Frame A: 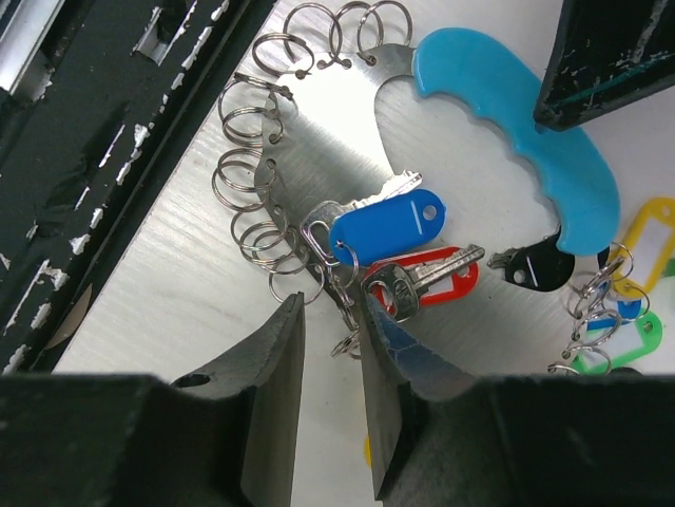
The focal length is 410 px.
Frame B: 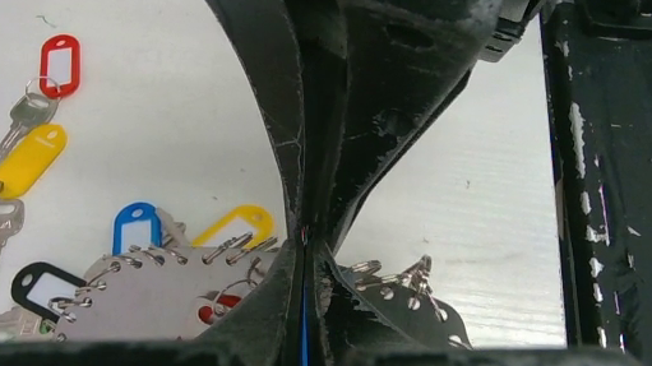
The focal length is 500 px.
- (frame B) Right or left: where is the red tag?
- left
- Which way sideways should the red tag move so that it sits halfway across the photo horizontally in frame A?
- left
